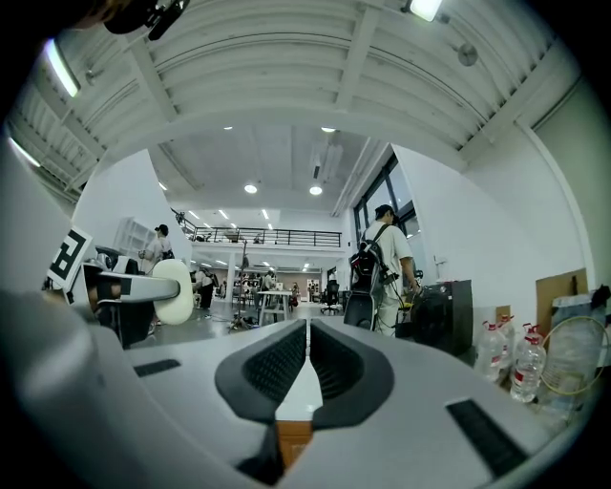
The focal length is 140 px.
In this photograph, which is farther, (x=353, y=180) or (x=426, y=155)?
(x=353, y=180)

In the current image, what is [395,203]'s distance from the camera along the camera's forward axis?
360.9 cm

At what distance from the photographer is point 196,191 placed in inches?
244.49

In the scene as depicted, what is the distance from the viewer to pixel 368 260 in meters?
1.113

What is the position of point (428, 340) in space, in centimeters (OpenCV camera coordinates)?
(144.6, 111.9, 125.8)

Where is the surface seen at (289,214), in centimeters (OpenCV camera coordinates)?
(-96.3, -173.0, 729.1)

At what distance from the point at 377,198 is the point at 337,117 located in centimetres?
409.5

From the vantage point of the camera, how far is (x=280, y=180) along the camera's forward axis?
6011 millimetres

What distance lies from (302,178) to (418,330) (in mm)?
6229

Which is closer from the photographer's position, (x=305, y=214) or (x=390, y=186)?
(x=390, y=186)

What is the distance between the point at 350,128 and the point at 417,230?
8.928 feet

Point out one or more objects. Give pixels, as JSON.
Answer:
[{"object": "soap", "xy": [174, 312]}]

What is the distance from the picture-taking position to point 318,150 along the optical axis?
432.7cm

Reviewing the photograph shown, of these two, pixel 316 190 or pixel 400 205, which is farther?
pixel 316 190

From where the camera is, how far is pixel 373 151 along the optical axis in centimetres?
372.8

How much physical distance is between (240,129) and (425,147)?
17.081 ft

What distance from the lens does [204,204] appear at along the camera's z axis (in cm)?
659.8

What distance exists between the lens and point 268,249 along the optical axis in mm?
6564
